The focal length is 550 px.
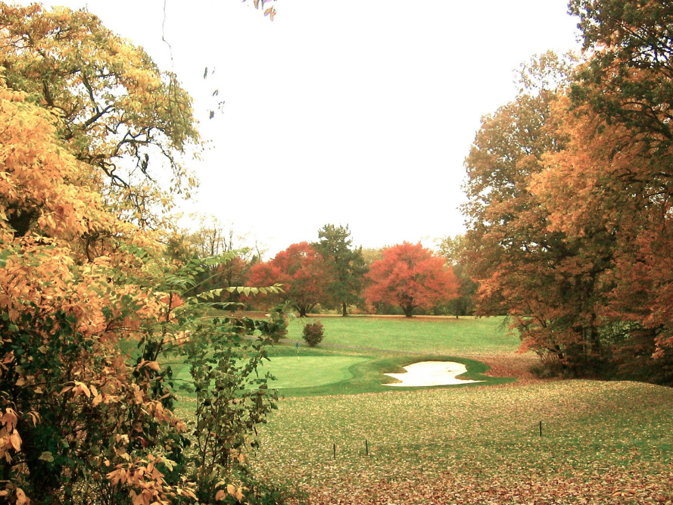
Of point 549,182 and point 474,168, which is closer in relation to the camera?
point 549,182

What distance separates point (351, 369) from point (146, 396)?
939 inches

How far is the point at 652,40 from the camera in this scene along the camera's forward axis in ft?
40.8

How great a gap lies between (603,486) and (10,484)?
22.6 ft

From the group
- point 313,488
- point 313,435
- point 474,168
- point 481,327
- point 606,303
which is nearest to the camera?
point 313,488

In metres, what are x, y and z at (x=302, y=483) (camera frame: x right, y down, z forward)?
(-0.53, 3.55, 8.40)

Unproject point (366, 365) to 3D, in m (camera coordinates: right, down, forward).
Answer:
(1.53, 5.88, 28.64)

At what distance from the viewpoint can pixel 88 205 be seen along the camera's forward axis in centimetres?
857

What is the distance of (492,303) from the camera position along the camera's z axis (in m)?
27.7

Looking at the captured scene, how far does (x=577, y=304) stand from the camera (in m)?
23.4

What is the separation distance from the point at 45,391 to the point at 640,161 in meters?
13.4

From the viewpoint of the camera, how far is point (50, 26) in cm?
1432

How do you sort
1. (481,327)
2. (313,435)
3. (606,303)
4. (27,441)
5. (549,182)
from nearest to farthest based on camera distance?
(27,441), (313,435), (549,182), (606,303), (481,327)

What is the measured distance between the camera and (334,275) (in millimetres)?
65458

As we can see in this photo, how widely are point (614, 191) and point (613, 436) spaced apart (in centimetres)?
545

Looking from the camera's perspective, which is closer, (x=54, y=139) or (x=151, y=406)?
(x=151, y=406)

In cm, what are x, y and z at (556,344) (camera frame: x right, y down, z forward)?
(978, 409, 2474)

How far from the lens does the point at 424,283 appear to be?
199 ft

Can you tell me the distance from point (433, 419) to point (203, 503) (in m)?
10.7

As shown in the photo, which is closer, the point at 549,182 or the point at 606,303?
the point at 549,182

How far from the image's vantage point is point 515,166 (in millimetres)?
26267

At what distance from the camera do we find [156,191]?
14758 millimetres

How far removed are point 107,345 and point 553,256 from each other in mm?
23007
